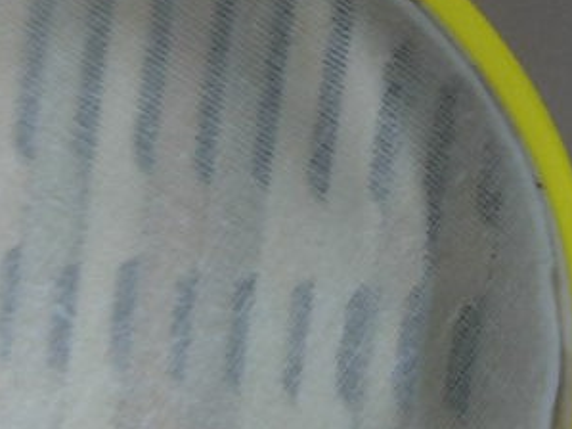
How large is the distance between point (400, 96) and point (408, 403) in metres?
0.08

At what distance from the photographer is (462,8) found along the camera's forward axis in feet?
0.67

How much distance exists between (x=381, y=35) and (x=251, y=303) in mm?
72

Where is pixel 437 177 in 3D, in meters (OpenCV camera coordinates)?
(0.037, -0.009, 0.214)

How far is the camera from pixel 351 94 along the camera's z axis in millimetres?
210

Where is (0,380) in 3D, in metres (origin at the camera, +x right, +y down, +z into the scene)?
(-0.068, 0.039, 0.225)

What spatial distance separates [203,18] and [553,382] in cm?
12.6

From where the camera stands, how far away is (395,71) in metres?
0.21

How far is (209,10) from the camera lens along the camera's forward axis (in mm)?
208

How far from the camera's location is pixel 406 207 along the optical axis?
21.5 cm

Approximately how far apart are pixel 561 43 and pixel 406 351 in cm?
8.5

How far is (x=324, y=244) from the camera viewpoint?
21.7 cm

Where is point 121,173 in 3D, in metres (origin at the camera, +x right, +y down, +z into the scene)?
(-0.039, -0.010, 0.215)

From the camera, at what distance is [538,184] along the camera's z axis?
21.4 cm

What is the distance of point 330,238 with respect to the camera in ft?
0.71

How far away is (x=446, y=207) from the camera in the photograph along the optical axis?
21.5cm

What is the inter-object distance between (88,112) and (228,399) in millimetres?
77

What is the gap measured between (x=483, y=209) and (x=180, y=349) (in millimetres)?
81
